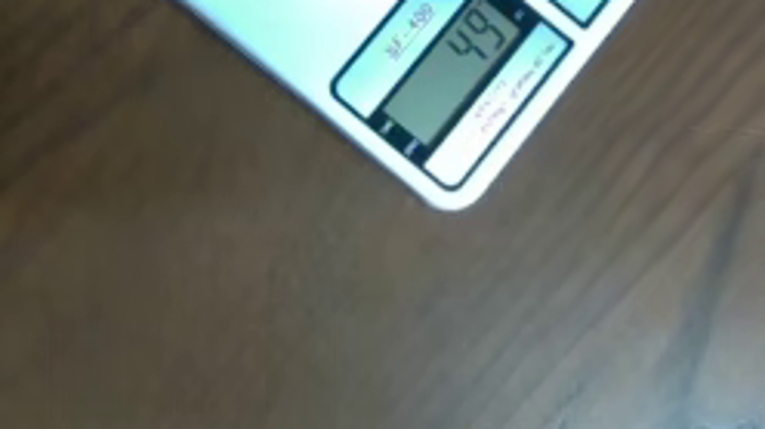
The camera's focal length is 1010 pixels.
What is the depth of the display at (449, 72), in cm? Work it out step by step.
Actual size: about 5.1 cm
Edge pixels: (406, 127), (499, 11)
Size in the image = sqrt((499 - 406)^2 + (127 - 11)^2) = 149 px
Depth = focal length * actual size / size in the image = 1010 * 5.1 / 149 = 34.6 cm
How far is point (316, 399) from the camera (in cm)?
33.3
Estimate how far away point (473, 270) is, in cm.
34.3
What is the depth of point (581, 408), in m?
0.33
